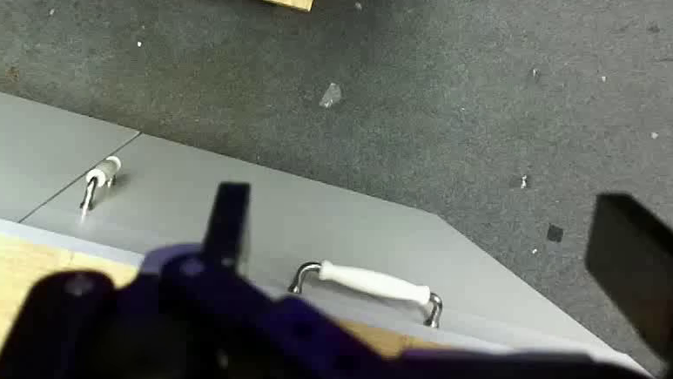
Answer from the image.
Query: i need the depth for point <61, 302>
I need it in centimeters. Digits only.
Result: 10.1
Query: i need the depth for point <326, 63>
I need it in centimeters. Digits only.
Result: 108.1
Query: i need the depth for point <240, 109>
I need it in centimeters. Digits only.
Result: 106.6
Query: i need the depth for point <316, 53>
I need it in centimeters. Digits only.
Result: 107.5
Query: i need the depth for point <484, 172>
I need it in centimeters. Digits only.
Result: 116.4
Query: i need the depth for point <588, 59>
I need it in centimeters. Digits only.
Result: 116.6
